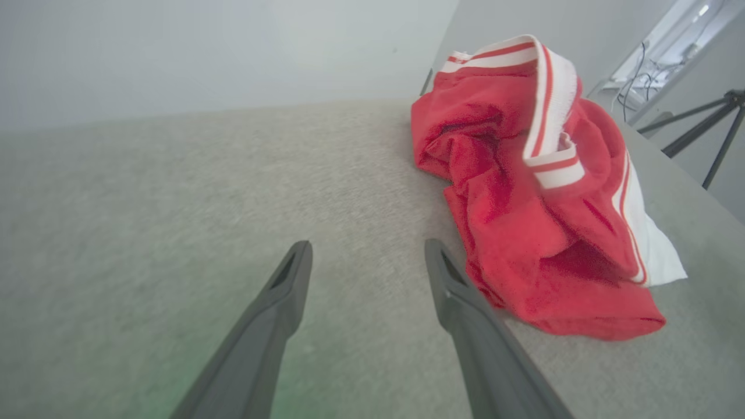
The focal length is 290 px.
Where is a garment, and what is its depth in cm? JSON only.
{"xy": [535, 203], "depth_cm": 15.2}
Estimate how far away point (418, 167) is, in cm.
24.5
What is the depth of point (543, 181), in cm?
15.0
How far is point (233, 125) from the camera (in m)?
0.231
